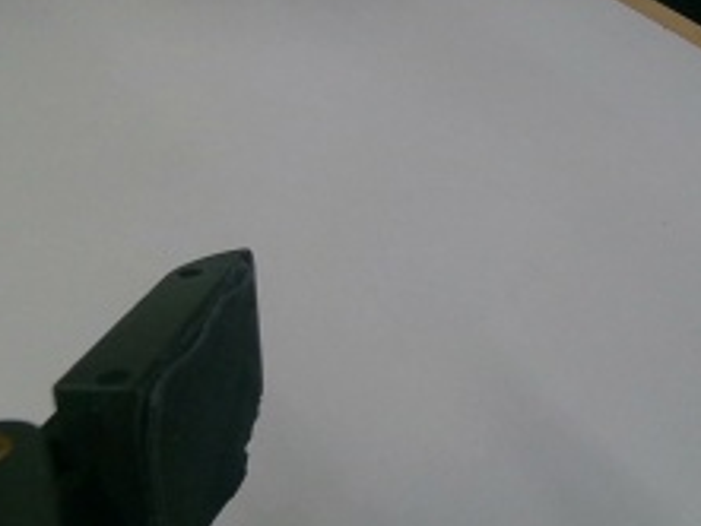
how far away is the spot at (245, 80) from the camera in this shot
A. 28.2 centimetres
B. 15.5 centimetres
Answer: A. 28.2 centimetres
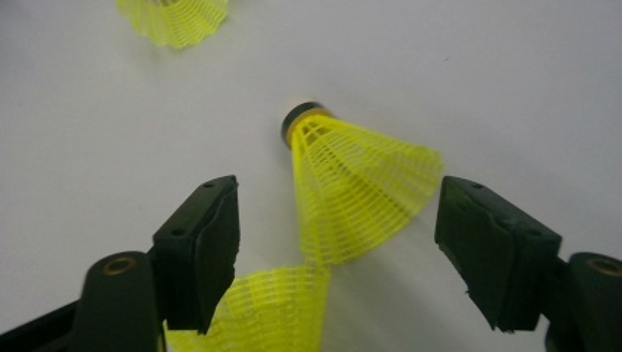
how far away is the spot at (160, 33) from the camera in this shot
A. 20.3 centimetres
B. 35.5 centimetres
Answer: A. 20.3 centimetres
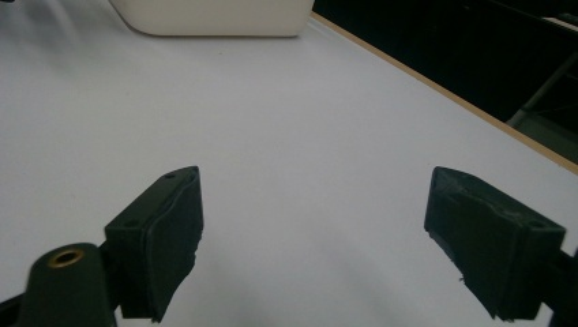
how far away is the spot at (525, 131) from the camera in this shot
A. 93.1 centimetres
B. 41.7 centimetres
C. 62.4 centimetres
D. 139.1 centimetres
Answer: D. 139.1 centimetres
